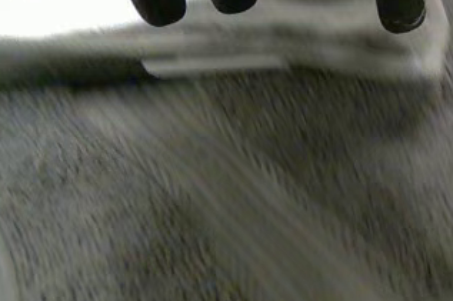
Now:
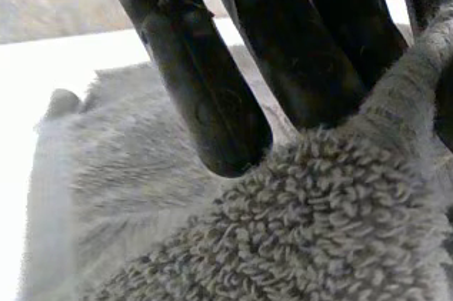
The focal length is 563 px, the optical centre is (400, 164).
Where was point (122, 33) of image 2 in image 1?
out of view
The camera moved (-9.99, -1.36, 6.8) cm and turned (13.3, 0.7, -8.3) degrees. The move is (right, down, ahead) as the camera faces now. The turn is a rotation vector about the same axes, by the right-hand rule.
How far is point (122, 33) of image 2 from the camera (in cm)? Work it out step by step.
In image 1: out of view, so can't triangulate
Estimated depth ≈ 55.3 cm
